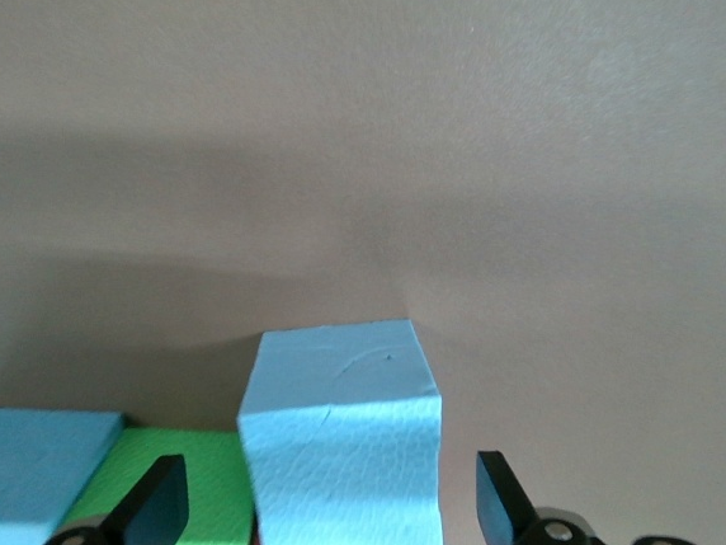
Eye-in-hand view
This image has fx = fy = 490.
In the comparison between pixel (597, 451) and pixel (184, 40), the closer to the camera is pixel (184, 40).
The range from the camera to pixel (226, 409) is 21 centimeters.
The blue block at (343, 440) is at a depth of 14 centimeters.
